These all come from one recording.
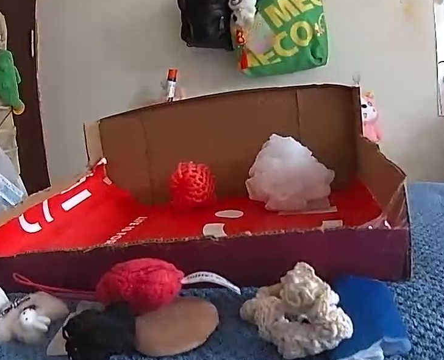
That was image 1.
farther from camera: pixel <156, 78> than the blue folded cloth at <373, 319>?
yes
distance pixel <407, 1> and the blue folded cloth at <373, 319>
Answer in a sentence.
The estimated distance from the blue folded cloth at <373, 319> to pixel <407, 1> is 1.503 metres.
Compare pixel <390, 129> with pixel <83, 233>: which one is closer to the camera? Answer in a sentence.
Out of pixel <390, 129> and pixel <83, 233>, closest to the camera is pixel <83, 233>.
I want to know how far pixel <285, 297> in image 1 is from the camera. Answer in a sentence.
In camera coordinates, pixel <285, 297> in image 1 has a depth of 0.180 metres.
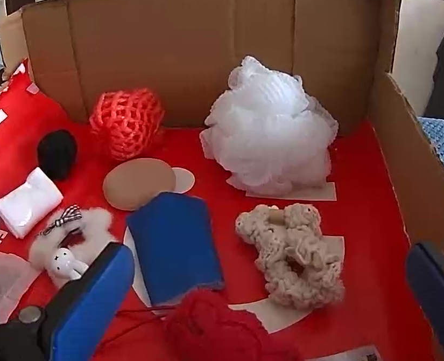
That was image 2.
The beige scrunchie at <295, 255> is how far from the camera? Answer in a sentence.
The range from the camera to the beige scrunchie at <295, 255> is 0.156 metres.
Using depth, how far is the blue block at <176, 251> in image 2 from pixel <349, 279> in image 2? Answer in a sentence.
Pixel <349, 279> in image 2 lies at a distance from the blue block at <176, 251> in image 2 of about 0.096 metres.
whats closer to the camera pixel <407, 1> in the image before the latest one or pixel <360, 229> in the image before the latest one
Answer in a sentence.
In the depth comparison of pixel <407, 1> in the image before the latest one and pixel <360, 229> in the image before the latest one, the closer one is pixel <360, 229> in the image before the latest one.
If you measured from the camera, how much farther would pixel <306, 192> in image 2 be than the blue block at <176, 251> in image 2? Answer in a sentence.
The difference in camera distance, pixel <306, 192> in image 2 minus the blue block at <176, 251> in image 2, is 0.055 metres.
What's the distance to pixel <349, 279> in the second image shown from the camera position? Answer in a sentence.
Pixel <349, 279> in the second image shown has a depth from the camera of 0.168 metres.
